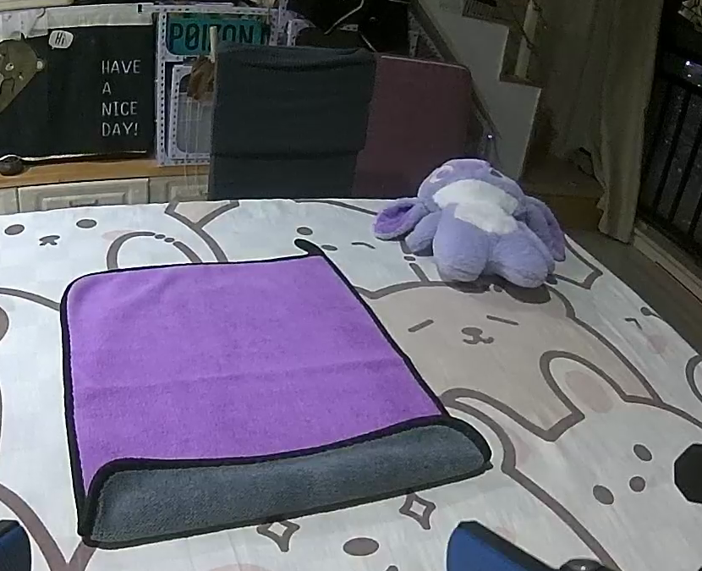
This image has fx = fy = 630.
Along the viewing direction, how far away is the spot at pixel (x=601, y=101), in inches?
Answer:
Close to 122.4in.
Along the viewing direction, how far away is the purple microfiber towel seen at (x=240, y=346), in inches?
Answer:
Close to 21.3in.
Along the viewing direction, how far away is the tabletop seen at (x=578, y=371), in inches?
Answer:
Close to 24.1in.
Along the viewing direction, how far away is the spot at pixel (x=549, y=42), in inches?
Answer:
Close to 109.2in.
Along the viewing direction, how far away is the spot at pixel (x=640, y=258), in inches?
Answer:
Close to 116.4in.
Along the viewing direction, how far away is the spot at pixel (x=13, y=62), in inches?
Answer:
Close to 74.5in.
